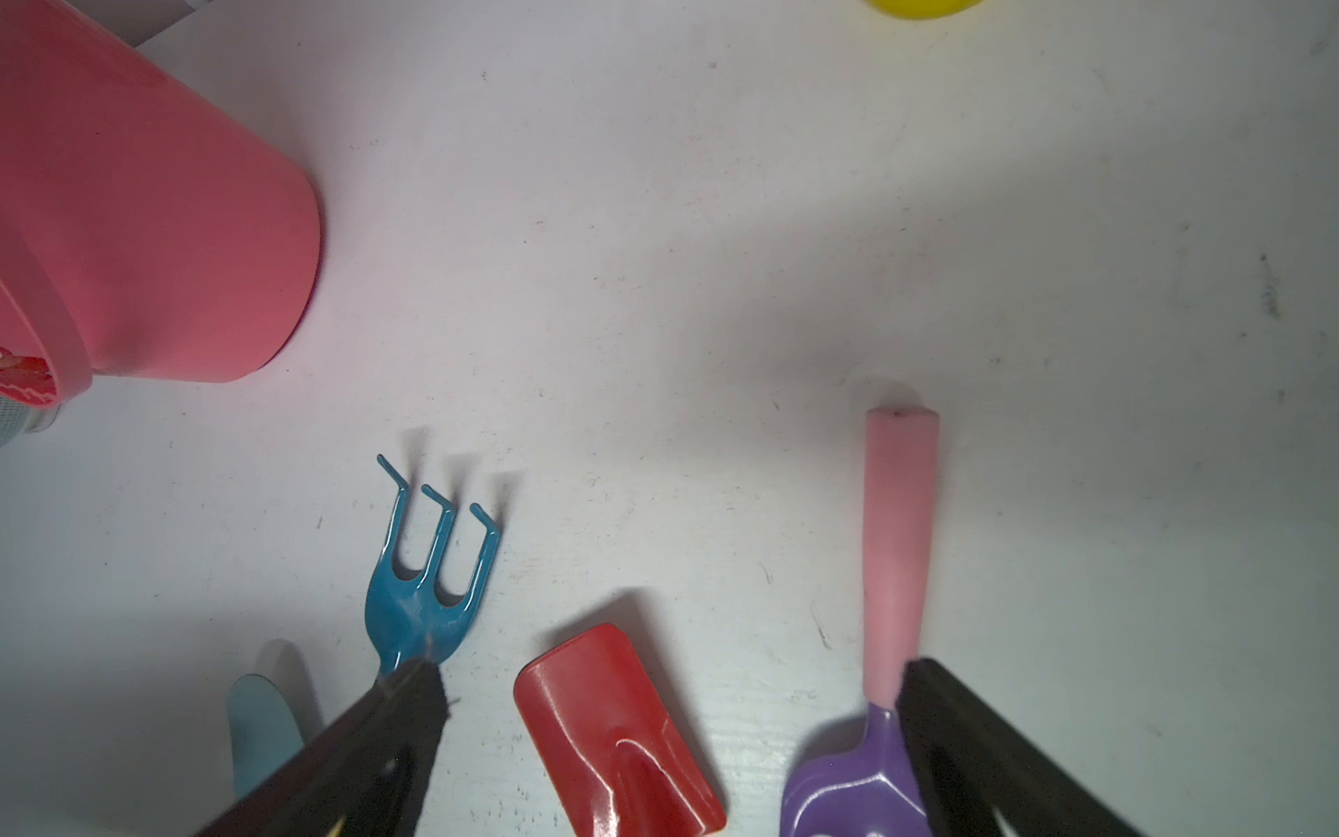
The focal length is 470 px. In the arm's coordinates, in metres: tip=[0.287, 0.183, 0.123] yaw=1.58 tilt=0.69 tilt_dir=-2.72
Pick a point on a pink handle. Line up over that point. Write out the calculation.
Pink handle: pixel (899, 434)
Going straight down, the gripper lands at: (759, 582)
Gap right in the image ~ 0.056 m
Gap up in the image ~ 0.056 m
Image right, in the arm's axes = (cos(yaw), sin(yaw)) = (cos(1.58), sin(1.58)) = (-0.009, 1.000)
Image up, in the arm's axes = (-sin(yaw), cos(yaw)) = (-1.000, -0.009)
Move = gap right * image right + gap up * image up = 0.056 * (-0.009, 1.000) + 0.056 * (-1.000, -0.009) = (-0.057, 0.055) m
Target = tip + move = (0.287, 0.183) + (-0.057, 0.055) = (0.230, 0.238) m
Distance to move = sqrt((-0.057)**2 + 0.055**2) = 0.079 m
Lined up already (within 0.02 m)? 0.079 >= 0.02, so no
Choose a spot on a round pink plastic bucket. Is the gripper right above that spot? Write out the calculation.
Round pink plastic bucket: pixel (160, 219)
Going straight down, the gripper lands at: (759, 582)
Gap right in the image ~ -0.276 m
Gap up in the image ~ 0.158 m
Image right, in the arm's axes = (cos(yaw), sin(yaw)) = (cos(1.58), sin(1.58)) = (-0.009, 1.000)
Image up, in the arm's axes = (-sin(yaw), cos(yaw)) = (-1.000, -0.009)
Move = gap right * image right + gap up * image up = -0.276 * (-0.009, 1.000) + 0.158 * (-1.000, -0.009) = (-0.156, -0.277) m
Target = tip + move = (0.287, 0.183) + (-0.156, -0.277) = (0.131, -0.094) m
Distance to move = sqrt((-0.156)**2 + (-0.277)**2) = 0.318 m
Lined up (within 0.02 m)? 0.318 >= 0.02, so no
